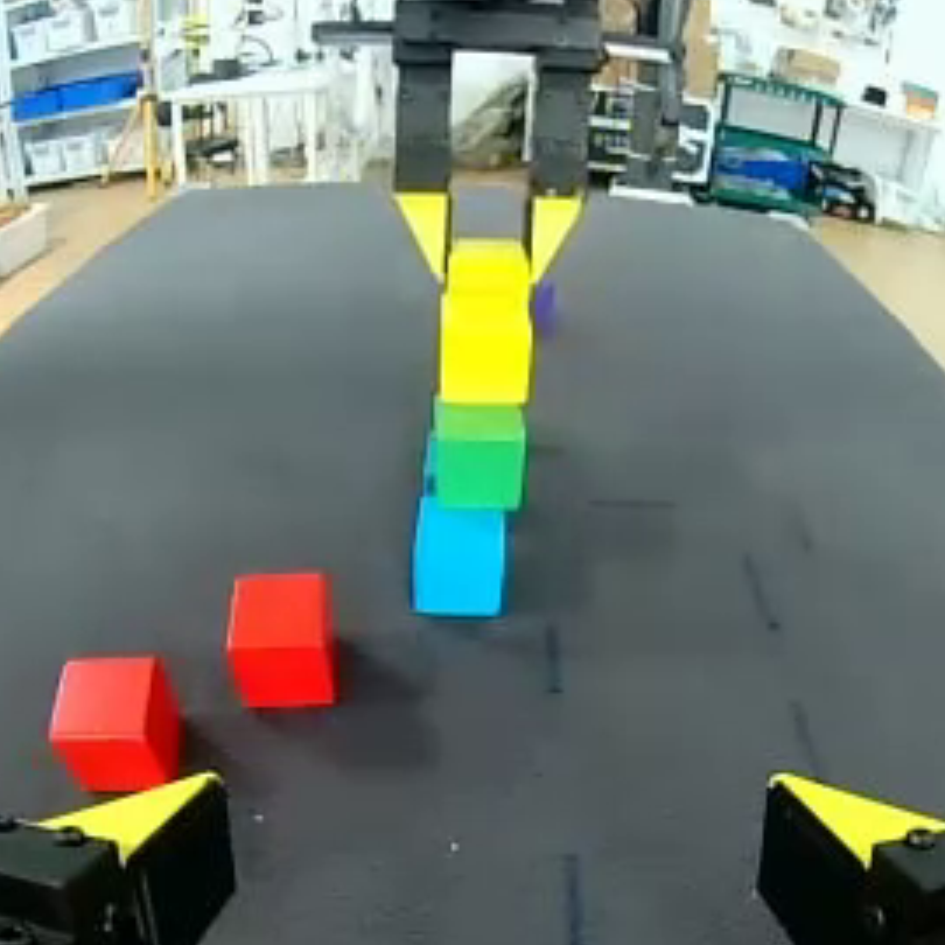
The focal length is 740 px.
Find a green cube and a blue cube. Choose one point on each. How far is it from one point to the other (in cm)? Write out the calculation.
Green cube: pixel (481, 439), depth ≈ 24.1 cm
Blue cube: pixel (456, 537), depth ≈ 24.7 cm
Difference across the image ≈ 3.3 cm
Depth difference = 24.7 − 24.1 = 0.6 cm
Total distance = √(difference across the image² + depth difference²) = √(3.3² + 0.6²) = 3.4 cm
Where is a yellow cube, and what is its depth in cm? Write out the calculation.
Position in the image: (481, 327)
Edge pixels: (486, 299), (486, 404)
Size in pixels = 404 − 299 = 105 px
True size ≈ 3.7 cm
Depth = focal length × true size ÷ size in pixels = 740 × 3.7 ÷ 105 = 26.1 cm
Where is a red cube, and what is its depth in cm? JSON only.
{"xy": [278, 614], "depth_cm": 21.4}
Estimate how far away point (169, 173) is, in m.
3.375
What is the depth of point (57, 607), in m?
0.243
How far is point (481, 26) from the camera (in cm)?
22.2
